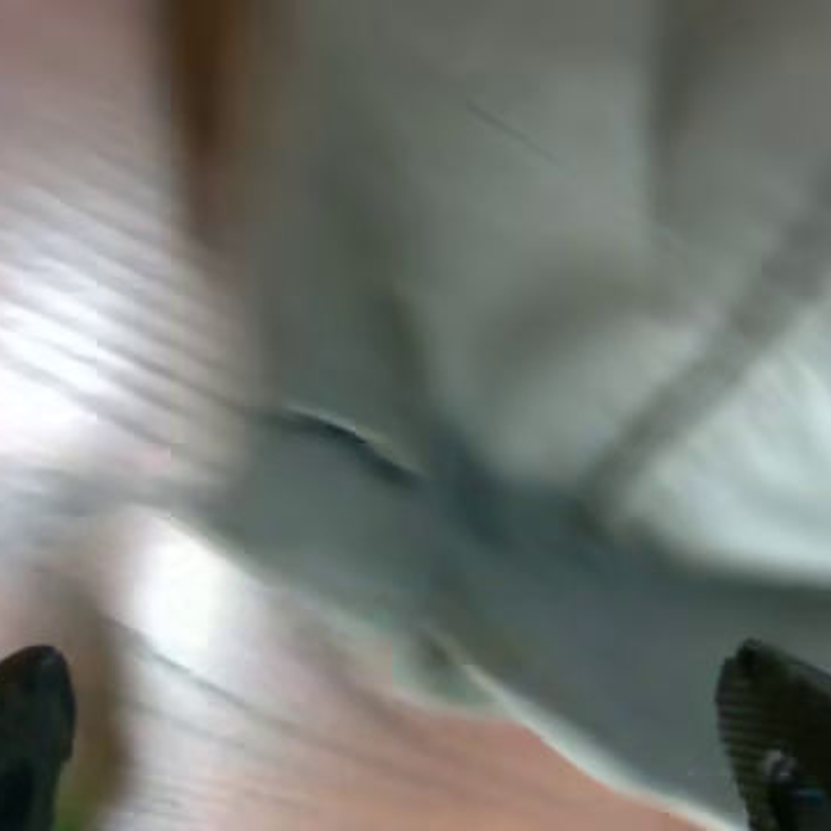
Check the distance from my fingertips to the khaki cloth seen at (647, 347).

0.135 m

